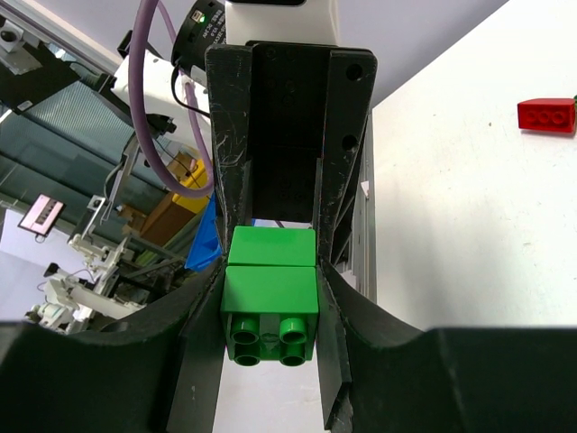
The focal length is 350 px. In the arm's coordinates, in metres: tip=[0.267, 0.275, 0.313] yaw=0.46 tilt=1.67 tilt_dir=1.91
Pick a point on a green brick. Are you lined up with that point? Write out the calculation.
Green brick: at (257, 245)
Where the gripper would land if lowered vertically: (273, 261)
Offset right in the picture ~ 0.009 m, ignoring height (the point only appears left of the landing spot because of the viewpoint)
Offset up in the picture ~ -0.007 m, ignoring height (the point only appears above the landing spot because of the viewpoint)
Picture right, in the arm's axes = (cos(yaw), sin(yaw)) = (cos(0.46), sin(0.46)) = (0.896, 0.444)
Picture up, in the arm's axes = (-sin(yaw), cos(yaw)) = (-0.444, 0.896)
Move = offset right * picture right + offset up * picture up = 0.009 * (0.896, 0.444) + (-0.007) * (-0.444, 0.896) = (0.011, -0.002) m
Goal = tip + move = (0.267, 0.275) + (0.011, -0.002) = (0.278, 0.273) m
Distance to move = sqrt(0.011**2 + (-0.002)**2) = 0.011 m
Lined up (within 0.02 m)? 0.011 < 0.02, so yes
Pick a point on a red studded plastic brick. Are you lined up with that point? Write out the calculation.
Red studded plastic brick: at (552, 115)
Where the gripper would land if lowered vertically: (273, 261)
Offset right in the picture ~ 0.155 m
Offset up in the picture ~ 0.275 m
Picture right, in the arm's axes = (cos(yaw), sin(yaw)) = (cos(0.46), sin(0.46)) = (0.896, 0.444)
Picture up, in the arm's axes = (-sin(yaw), cos(yaw)) = (-0.444, 0.896)
Move = offset right * picture right + offset up * picture up = 0.155 * (0.896, 0.444) + 0.275 * (-0.444, 0.896) = (0.017, 0.315) m
Goal = tip + move = (0.267, 0.275) + (0.017, 0.315) = (0.284, 0.590) m
Distance to move = sqrt(0.017**2 + 0.315**2) = 0.315 m
Lined up (within 0.02 m)? 0.315 >= 0.02, so no
